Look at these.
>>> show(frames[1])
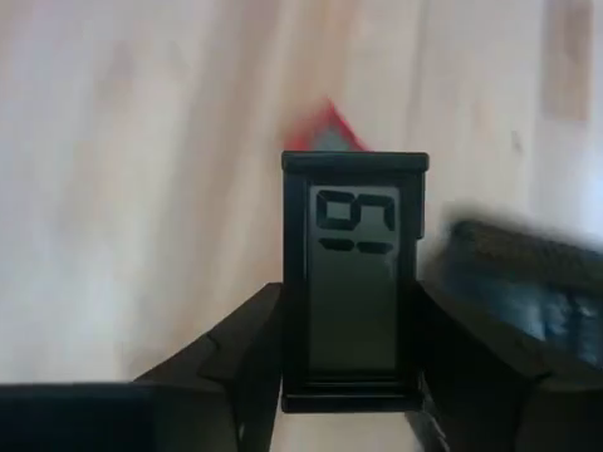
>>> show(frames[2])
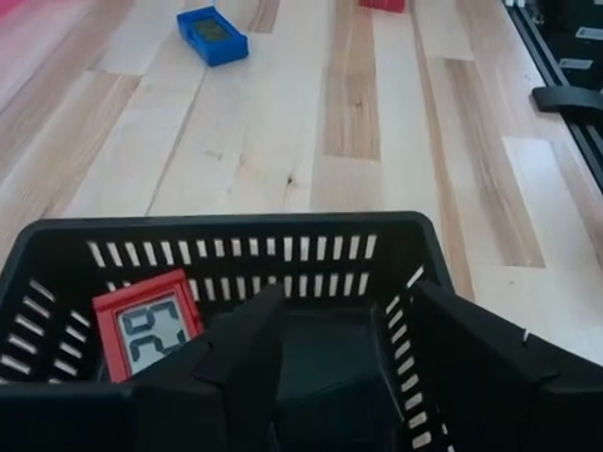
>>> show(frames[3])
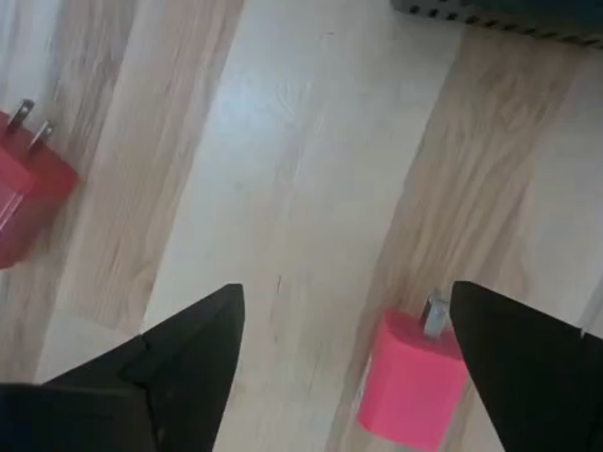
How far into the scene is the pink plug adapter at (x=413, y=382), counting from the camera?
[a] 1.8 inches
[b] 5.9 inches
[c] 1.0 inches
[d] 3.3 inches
[b]
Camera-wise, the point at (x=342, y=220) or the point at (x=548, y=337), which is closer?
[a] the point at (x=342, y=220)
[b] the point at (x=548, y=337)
[b]
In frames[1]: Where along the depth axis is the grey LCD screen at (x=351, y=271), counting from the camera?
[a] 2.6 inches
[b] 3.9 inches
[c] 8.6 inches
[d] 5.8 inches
[b]
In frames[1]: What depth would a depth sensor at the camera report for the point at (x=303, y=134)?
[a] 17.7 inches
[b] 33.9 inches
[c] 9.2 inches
[c]
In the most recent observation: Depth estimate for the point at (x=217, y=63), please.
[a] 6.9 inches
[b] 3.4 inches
[a]
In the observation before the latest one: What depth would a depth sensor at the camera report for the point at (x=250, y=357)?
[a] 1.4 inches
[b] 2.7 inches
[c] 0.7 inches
[b]
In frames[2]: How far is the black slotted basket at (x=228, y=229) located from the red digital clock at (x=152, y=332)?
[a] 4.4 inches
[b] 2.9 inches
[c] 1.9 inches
[c]
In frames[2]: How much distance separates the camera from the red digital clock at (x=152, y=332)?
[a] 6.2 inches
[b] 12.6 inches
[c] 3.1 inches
[a]
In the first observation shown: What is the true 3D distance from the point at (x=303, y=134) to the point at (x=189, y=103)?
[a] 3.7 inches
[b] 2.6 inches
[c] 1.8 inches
[b]
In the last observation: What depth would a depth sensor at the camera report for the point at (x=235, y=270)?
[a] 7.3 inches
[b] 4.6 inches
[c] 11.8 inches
[a]
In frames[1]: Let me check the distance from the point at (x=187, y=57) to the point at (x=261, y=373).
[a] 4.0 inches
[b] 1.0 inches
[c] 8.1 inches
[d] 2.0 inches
[c]
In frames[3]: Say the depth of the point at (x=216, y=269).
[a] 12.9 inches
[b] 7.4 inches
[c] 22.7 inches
[b]
